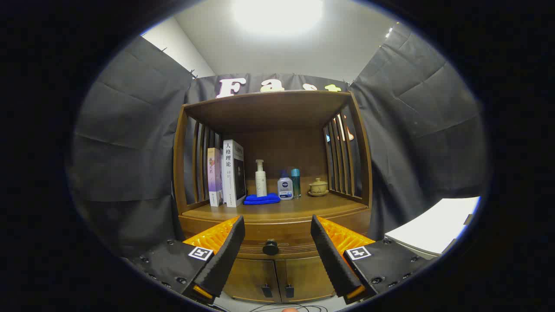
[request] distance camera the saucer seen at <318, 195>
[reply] 55.8 centimetres.
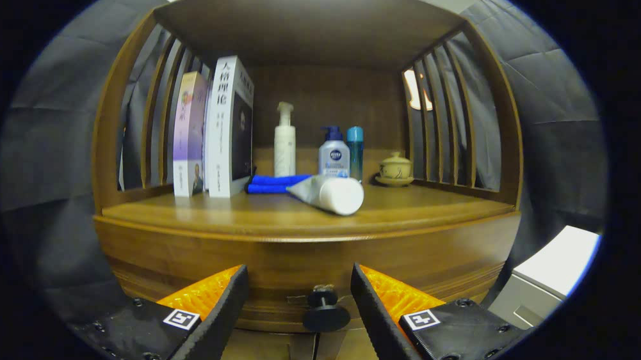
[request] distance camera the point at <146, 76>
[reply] 53.0 centimetres.
